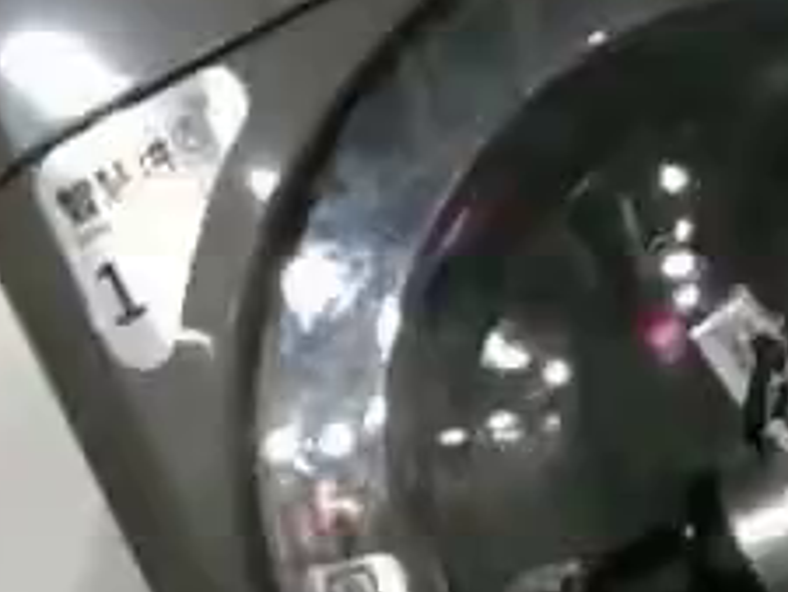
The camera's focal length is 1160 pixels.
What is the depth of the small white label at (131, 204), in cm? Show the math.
Real span ≈ 9.0 cm
Opposite edges: (38, 178), (199, 224)
Span in pixels = √((199 - 38)² + (224 - 178)²) = 167 px
Distance = focal length × real span / span in pixels = 1160 × 9.0 / 167 = 62.5 cm
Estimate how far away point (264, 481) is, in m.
0.61
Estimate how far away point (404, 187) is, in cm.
60.5
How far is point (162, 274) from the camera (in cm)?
61.1
